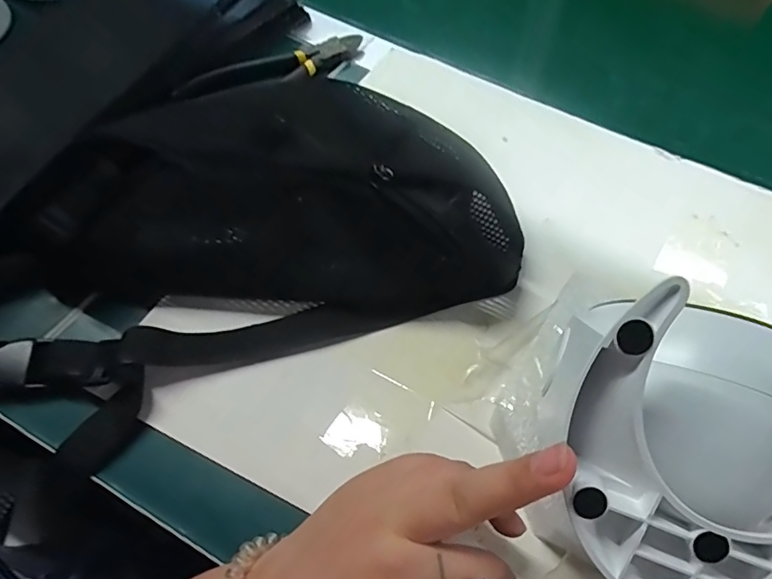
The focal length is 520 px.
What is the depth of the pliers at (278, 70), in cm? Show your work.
Opposite edges: (171, 98), (360, 45)
Real span across the line of sight ≈ 15.1 cm
Span in pixels = √((360 − 171)² + (98 − 45)²) = 196 px
Distance = focal length × real span / span in pixels = 520 × 15.1 / 196 = 40.1 cm
